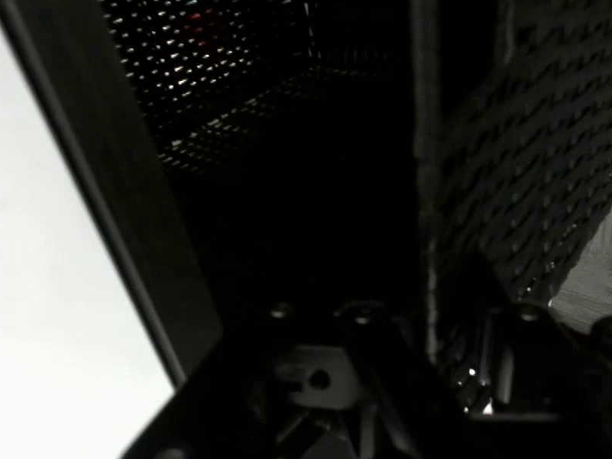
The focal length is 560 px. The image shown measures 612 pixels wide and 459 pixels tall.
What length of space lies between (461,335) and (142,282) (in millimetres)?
72

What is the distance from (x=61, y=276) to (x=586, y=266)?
168.0cm

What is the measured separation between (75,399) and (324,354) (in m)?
0.06

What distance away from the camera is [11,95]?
0.11m

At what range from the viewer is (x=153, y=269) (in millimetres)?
132

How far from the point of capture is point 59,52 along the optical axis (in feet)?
0.35

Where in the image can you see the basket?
(567, 89)

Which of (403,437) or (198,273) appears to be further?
(198,273)

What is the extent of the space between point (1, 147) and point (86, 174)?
0.01 m

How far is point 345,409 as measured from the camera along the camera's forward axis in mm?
121

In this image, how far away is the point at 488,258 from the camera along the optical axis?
16.5cm

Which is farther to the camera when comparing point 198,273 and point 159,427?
point 198,273

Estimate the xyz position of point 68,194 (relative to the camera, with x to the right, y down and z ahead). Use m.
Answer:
(-0.048, -0.007, 0.118)

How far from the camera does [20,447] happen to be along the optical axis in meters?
0.13

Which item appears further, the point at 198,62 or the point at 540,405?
the point at 198,62

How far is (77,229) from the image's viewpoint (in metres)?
0.12

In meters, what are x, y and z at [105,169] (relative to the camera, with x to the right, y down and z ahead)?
(-0.040, -0.012, 0.118)

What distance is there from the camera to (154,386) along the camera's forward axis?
0.15 metres
